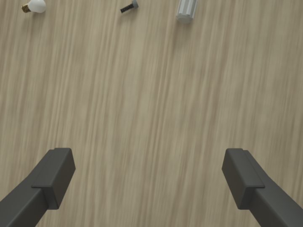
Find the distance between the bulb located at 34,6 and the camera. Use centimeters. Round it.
33 cm
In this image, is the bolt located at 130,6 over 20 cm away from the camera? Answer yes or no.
Yes
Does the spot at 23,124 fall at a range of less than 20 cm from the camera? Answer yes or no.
No
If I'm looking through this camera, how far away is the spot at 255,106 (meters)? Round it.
0.32 m
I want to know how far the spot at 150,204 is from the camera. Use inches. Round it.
13 in
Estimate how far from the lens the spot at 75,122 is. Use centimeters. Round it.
35 cm
